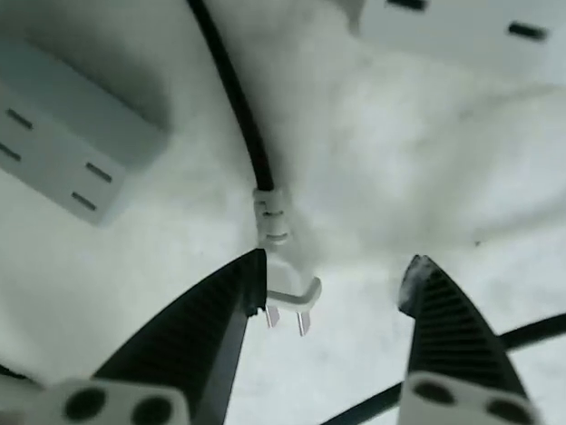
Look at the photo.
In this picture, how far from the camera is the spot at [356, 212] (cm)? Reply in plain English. The distance from the camera to the spot at [356, 212] is 13.1 cm.
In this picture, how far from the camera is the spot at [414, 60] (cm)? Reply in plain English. The distance from the camera to the spot at [414, 60] is 10.3 cm.
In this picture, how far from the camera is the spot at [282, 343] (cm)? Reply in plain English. The distance from the camera to the spot at [282, 343] is 17.3 cm.
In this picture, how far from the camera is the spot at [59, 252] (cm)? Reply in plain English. The distance from the camera to the spot at [59, 252] is 15.9 cm.
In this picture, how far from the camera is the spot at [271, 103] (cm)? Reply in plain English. The distance from the camera to the spot at [271, 103] is 11.4 cm.
